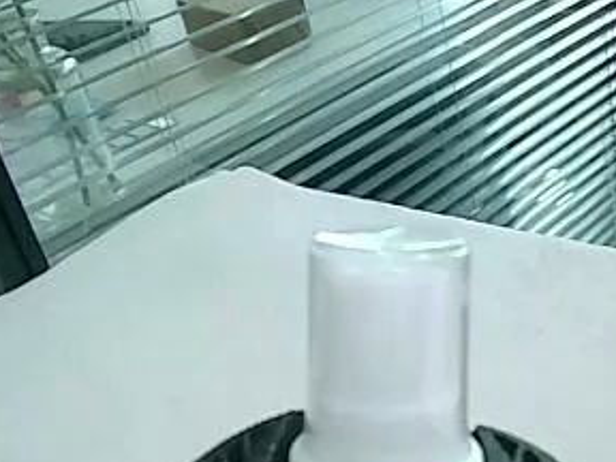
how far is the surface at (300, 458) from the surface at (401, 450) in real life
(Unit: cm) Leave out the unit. 1.4
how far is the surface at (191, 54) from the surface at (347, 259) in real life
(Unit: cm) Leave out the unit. 78.0
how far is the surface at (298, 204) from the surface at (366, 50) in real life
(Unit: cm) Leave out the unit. 32.9
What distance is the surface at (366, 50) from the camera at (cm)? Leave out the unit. 99.8
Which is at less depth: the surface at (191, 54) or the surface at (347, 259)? surface at (347, 259)
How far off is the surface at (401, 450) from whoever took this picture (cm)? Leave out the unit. 11.2
